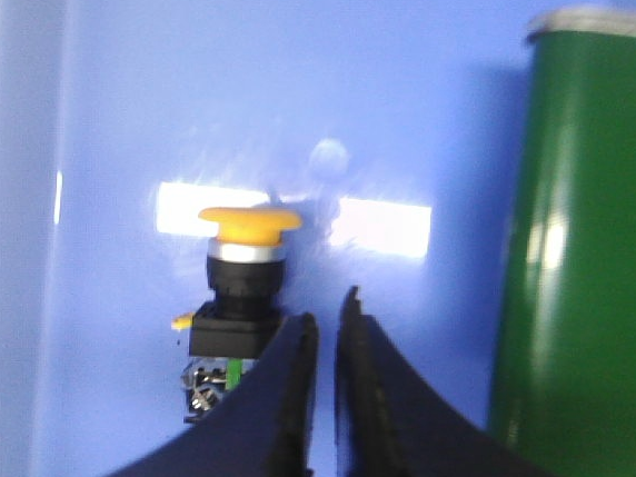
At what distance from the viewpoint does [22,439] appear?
0.22m

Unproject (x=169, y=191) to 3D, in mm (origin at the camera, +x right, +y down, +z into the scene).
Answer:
(-61, -19, 225)

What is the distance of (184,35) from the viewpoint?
22.3cm

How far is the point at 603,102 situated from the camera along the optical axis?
0.520 ft

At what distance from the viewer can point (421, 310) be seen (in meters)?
0.22

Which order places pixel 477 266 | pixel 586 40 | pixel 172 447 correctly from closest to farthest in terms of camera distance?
pixel 172 447 → pixel 586 40 → pixel 477 266

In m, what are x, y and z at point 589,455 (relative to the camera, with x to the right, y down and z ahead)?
(0.082, 0.065, 0.165)

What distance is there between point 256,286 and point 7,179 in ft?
0.32

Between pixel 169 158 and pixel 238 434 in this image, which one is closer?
pixel 238 434

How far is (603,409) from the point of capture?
0.16 m

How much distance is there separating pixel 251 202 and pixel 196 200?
0.074 ft

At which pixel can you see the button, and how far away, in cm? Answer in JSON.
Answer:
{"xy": [242, 284], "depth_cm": 19.0}

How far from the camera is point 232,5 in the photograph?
0.729ft

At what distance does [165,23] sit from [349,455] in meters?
0.19

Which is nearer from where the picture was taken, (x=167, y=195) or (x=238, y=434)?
(x=238, y=434)

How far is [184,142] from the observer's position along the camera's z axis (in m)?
0.23

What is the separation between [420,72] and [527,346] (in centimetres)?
11.7

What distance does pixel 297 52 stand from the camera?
0.22 meters
